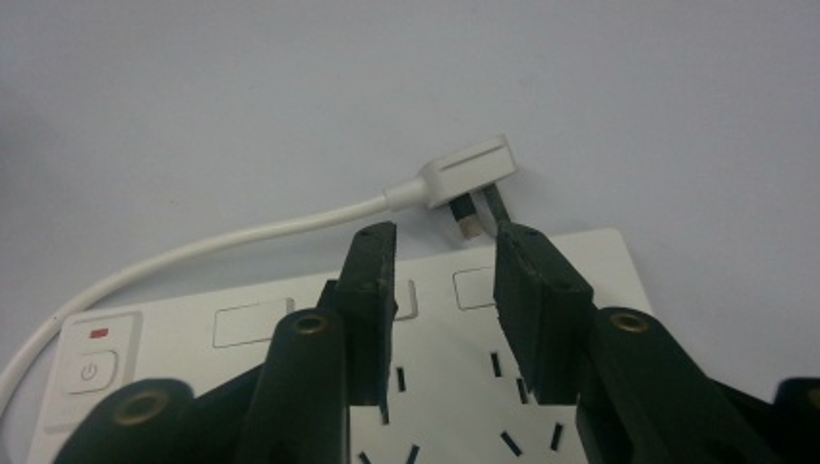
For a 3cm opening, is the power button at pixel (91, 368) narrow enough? Yes
